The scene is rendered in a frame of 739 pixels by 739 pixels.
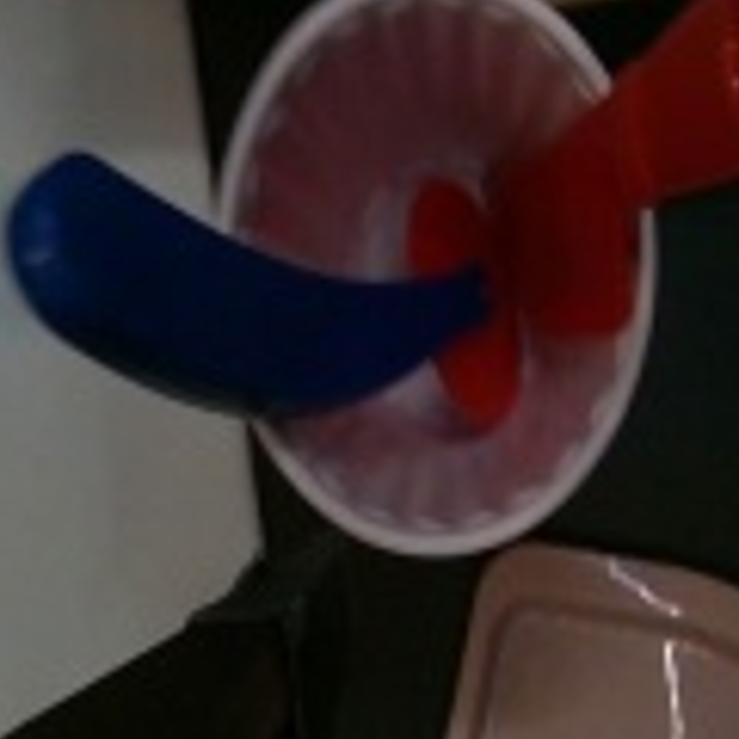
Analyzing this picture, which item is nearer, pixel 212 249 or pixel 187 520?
pixel 212 249

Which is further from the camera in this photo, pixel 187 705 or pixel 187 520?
pixel 187 520

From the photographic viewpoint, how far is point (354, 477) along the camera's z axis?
235 millimetres

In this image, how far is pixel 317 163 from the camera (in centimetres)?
26.5

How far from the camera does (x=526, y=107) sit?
0.254m

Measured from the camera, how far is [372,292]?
0.247m

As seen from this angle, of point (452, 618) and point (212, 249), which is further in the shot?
point (452, 618)

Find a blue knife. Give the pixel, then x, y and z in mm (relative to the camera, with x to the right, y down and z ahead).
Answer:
(169, 267), at (-37, -14, 193)

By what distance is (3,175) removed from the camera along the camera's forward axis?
34.0cm

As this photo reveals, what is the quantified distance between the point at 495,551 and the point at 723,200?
0.120m

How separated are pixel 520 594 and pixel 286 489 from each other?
8.3 centimetres

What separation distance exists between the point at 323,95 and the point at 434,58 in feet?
0.097

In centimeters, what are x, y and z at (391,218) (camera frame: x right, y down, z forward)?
(0.7, -3.5, 30.6)

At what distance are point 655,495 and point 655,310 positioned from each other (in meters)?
0.048

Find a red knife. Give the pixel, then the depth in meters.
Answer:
[680, 120], 0.168 meters

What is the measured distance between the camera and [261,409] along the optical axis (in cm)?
22.3

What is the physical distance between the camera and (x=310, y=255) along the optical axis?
0.921ft

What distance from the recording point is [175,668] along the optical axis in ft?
0.345

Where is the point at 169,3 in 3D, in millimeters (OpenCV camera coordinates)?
(-64, -89, 333)
